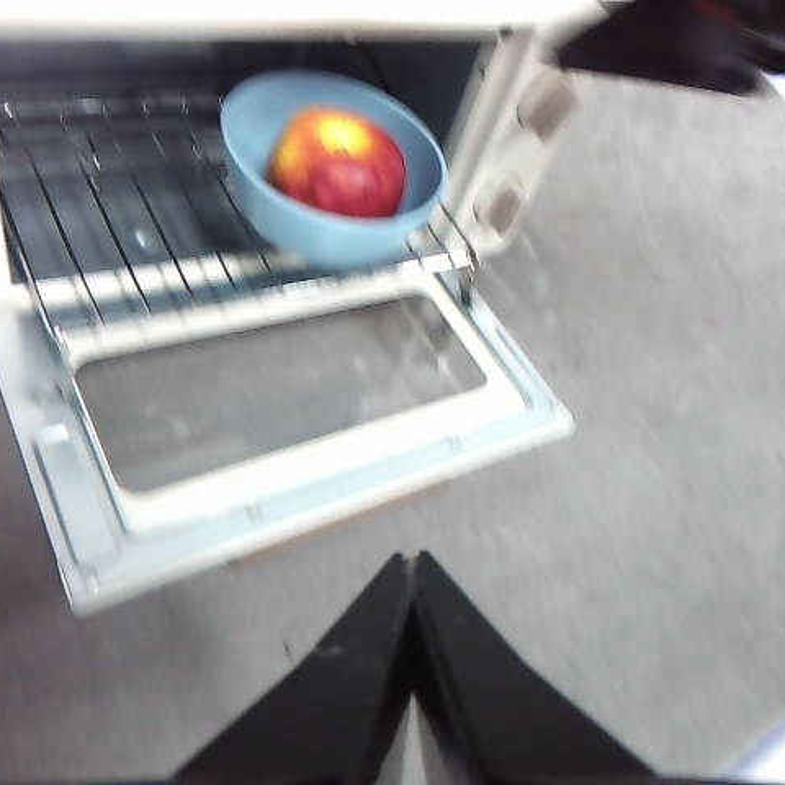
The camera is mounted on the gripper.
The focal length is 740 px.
(1) To pick up the apple at pixel x=337, y=162, how wide is it across (centimetres)? Round it. Answer in JSON.
Solution: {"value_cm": 7}
(2) How wide should I open the fingers to get around the blue bowl at pixel x=332, y=241 (centimetres)? Round it. Answer in JSON.
Solution: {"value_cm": 12}
